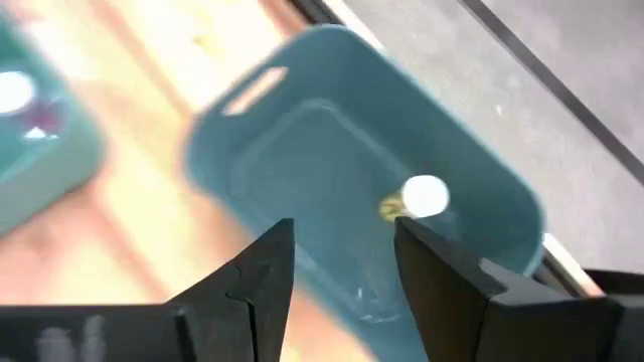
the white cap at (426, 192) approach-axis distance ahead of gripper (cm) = 9.3
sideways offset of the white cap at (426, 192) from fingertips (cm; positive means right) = +5.5
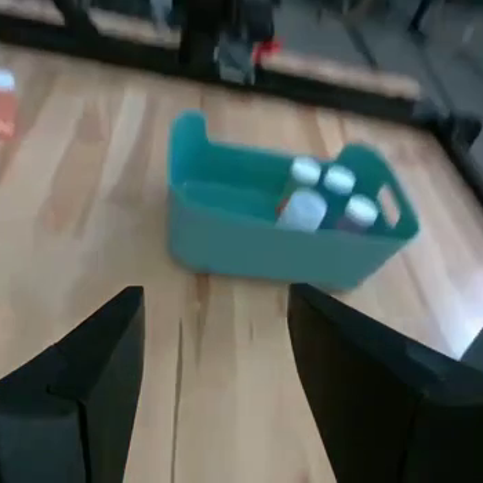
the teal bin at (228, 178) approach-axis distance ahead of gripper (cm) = 34.4
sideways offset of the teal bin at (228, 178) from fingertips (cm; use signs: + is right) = +3.3
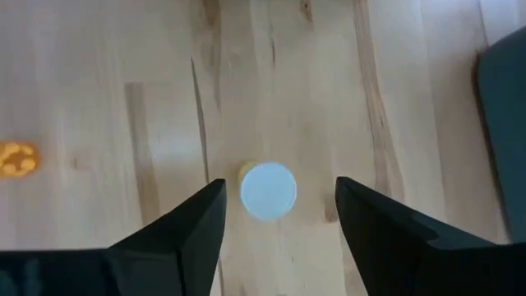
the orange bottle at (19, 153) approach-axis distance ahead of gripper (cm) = 4.6
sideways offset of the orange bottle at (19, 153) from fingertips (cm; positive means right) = -15.1
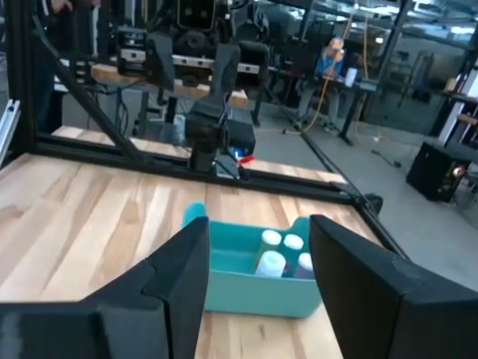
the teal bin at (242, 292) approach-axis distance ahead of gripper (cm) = 20.1
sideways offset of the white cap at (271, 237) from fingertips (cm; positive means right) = +3.9
